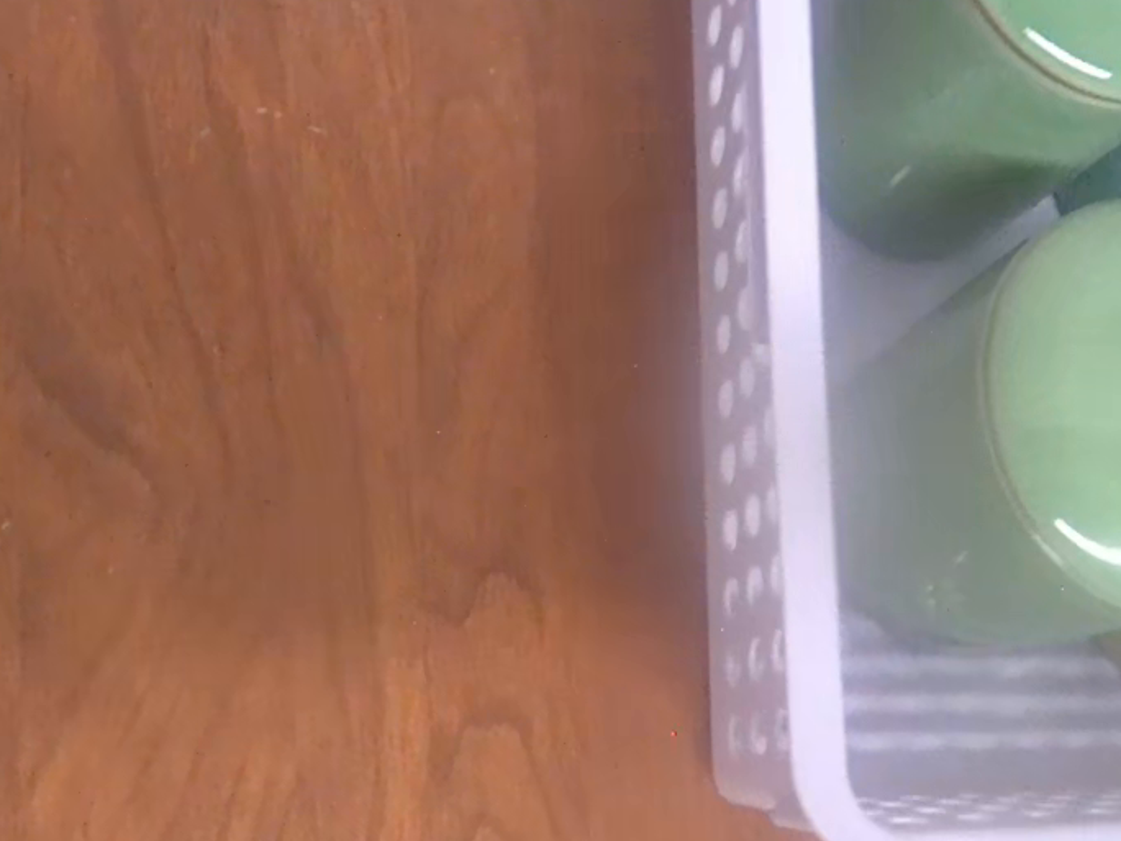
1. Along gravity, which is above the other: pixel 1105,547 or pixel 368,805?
pixel 1105,547
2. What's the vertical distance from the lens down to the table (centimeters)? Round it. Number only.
26
